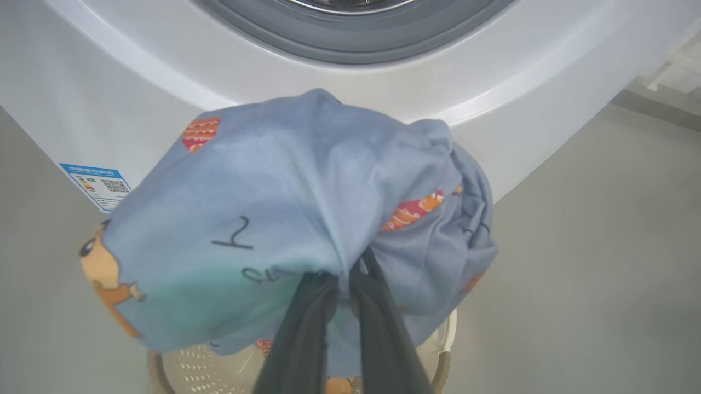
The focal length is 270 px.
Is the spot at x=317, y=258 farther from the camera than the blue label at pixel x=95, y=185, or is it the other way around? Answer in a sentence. Between the spot at x=317, y=258 and the blue label at pixel x=95, y=185, the more distant from the lens is the blue label at pixel x=95, y=185.
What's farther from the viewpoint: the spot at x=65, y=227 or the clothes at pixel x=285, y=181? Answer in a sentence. Of the spot at x=65, y=227 and the clothes at pixel x=285, y=181, the one with the larger depth is the spot at x=65, y=227.
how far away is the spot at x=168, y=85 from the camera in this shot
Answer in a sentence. The camera sees the spot at x=168, y=85 at a depth of 9.3 in.
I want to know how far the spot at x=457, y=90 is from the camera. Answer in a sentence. The distance from the camera to the spot at x=457, y=90 is 10.7 in.
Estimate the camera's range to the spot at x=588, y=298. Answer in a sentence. The distance from the camera to the spot at x=588, y=298 comes out to 21.4 in.
